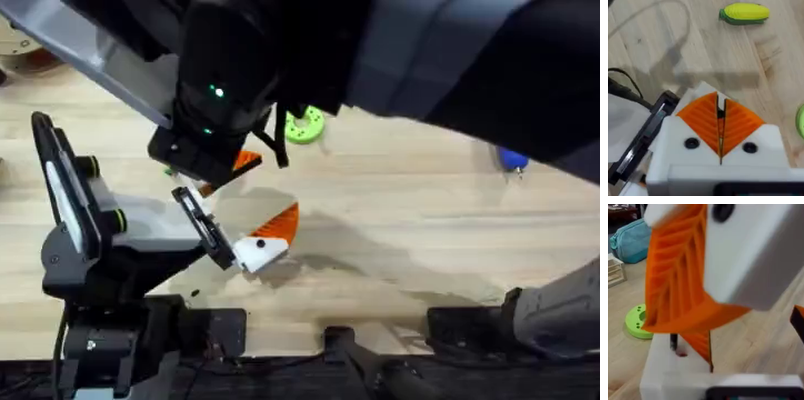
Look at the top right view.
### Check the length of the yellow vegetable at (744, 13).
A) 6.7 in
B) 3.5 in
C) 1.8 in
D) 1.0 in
B

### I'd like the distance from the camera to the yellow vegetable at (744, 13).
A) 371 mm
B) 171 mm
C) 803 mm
A

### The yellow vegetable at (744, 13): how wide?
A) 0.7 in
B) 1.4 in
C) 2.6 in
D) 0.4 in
B

